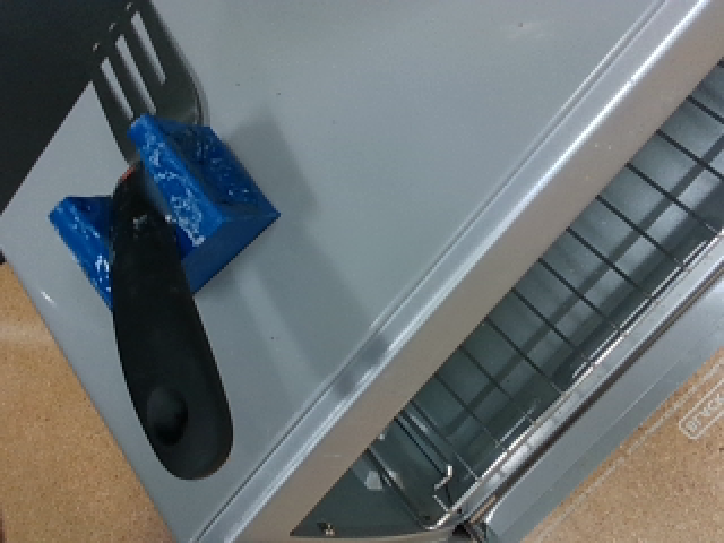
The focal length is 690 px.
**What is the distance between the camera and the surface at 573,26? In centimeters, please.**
19.8 centimeters

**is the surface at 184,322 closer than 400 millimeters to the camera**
Yes

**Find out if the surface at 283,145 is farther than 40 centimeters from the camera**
No

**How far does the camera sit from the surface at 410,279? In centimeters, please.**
21.3 centimeters

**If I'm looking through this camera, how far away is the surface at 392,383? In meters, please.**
0.222 meters

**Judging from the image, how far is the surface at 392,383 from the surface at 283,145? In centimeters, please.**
9.0 centimeters

